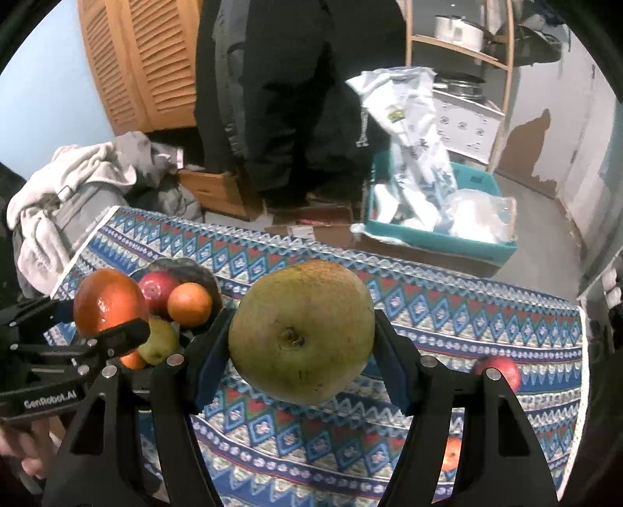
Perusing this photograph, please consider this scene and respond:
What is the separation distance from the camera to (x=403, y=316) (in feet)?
0.974

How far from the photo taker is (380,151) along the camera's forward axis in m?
0.526

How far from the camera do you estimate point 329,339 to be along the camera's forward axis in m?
0.076

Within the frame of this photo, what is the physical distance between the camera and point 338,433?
8.40 inches

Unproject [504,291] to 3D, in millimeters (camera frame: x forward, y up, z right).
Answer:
(275, -61, 320)

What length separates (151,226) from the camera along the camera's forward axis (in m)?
0.437

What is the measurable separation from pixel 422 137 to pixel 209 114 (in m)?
0.523

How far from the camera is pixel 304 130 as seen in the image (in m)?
0.523

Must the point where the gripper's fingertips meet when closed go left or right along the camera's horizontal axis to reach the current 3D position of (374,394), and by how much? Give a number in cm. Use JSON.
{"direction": "right", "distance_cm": 8.6}

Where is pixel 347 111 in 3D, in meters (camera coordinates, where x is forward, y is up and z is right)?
(0.441, 0.298, 0.099)

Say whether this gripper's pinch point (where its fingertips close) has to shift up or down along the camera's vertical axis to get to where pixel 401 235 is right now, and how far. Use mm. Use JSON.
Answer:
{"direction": "up", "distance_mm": 68}

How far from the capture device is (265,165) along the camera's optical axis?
52.1 centimetres

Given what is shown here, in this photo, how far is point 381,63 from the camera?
38.8 centimetres

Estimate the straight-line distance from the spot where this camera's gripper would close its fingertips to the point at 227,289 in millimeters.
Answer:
254

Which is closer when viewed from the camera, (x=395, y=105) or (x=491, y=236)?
(x=395, y=105)

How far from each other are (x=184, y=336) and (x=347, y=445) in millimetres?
265

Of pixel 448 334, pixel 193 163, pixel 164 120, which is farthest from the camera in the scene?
pixel 193 163

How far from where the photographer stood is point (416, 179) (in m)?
0.442

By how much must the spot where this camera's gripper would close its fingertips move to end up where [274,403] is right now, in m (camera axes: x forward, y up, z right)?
(0.102, -0.134, -0.031)

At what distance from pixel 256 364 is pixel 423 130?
0.563 meters

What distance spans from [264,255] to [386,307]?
199mm

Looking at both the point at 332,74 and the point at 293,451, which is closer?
the point at 293,451

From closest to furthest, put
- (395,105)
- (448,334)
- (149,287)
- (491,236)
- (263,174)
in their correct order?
(448,334), (149,287), (395,105), (491,236), (263,174)

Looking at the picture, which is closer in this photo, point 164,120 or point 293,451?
point 293,451

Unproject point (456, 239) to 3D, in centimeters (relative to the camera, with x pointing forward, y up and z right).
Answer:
(38.6, 2.4, 29.3)

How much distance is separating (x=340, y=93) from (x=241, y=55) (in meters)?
0.225

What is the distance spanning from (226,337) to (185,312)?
0.236 m
